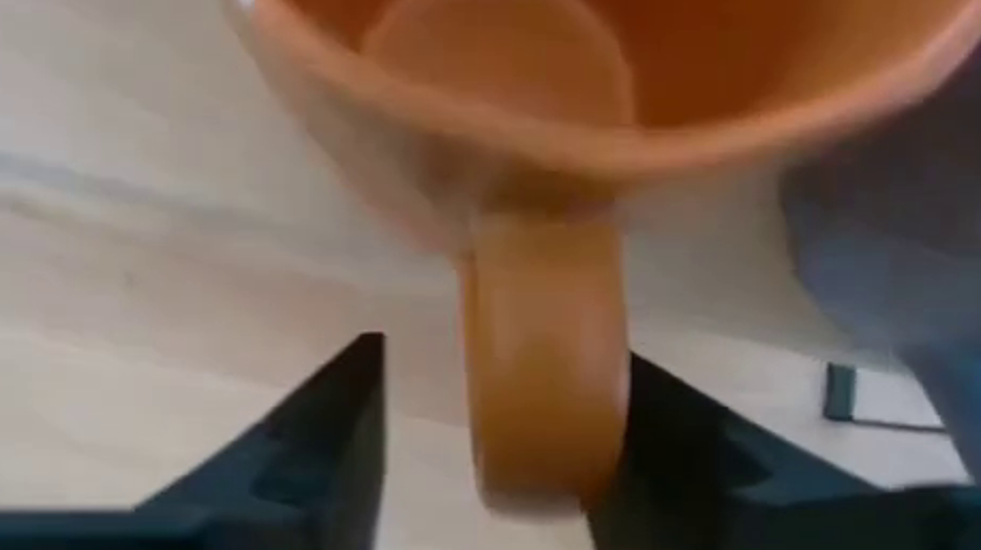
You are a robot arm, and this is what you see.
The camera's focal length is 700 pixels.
**Question:** If the robot must leave behind whichever item appears nearer the top of the photo, which of the amber orange mug or the handle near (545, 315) does it take?
(a) the amber orange mug
(b) the handle
**Answer:** b

**Question:** Moving straight at a fixed speed, which of the handle or the amber orange mug would take the camera fewer seconds to touch?
(a) the handle
(b) the amber orange mug
**Answer:** a

**Question:** With y measured downward from the top of the image, whose center has the lower y number, the handle or the amber orange mug?
(a) the handle
(b) the amber orange mug
**Answer:** b

**Question:** Which wording, farther from or closer to, turns 'the handle is ___ the lens than the amber orange mug' into an incorrect statement?
(a) closer to
(b) farther from
**Answer:** b

